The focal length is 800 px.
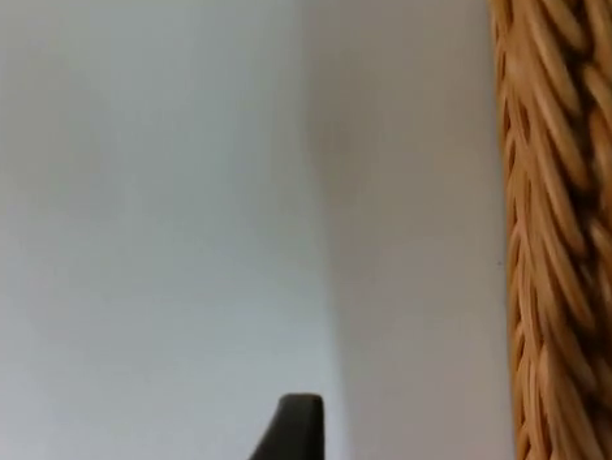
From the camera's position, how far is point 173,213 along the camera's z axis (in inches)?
7.34

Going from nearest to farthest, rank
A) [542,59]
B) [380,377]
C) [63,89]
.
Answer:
[542,59]
[63,89]
[380,377]

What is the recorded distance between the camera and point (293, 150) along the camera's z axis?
191 mm

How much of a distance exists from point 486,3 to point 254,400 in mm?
112

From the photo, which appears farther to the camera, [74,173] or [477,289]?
[477,289]

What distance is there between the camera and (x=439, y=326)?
0.20 metres

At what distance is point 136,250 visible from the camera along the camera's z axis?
18.6 centimetres

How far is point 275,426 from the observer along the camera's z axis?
0.14 meters

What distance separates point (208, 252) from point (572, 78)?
90 millimetres

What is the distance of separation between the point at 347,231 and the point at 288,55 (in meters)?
0.04

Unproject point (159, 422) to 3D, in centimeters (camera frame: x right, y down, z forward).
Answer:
(-3.5, 4.6, 19.1)

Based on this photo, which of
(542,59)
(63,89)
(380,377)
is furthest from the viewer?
(380,377)

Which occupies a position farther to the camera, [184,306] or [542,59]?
[184,306]

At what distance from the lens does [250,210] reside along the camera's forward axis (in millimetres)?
190

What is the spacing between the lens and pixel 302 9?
18.8 cm

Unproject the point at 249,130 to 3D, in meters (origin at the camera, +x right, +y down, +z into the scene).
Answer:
(-0.013, -0.023, 0.188)

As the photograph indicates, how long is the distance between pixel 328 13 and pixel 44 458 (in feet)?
0.40

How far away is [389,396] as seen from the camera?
20.2 centimetres

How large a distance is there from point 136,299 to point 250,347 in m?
0.03

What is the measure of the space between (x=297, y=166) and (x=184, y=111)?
0.03m

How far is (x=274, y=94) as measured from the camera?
0.618 ft

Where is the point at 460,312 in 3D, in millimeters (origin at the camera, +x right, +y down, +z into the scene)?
(40, 21, 204)
